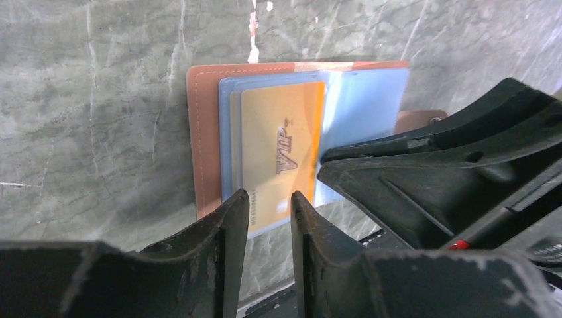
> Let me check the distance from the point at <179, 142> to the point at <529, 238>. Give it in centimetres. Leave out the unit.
18.2
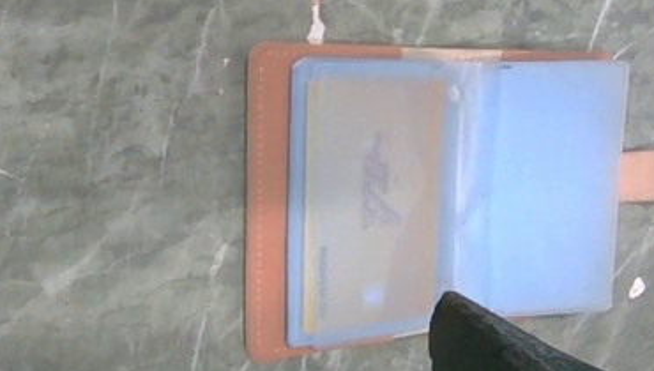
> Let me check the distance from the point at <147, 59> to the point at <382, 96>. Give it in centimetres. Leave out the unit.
7.9
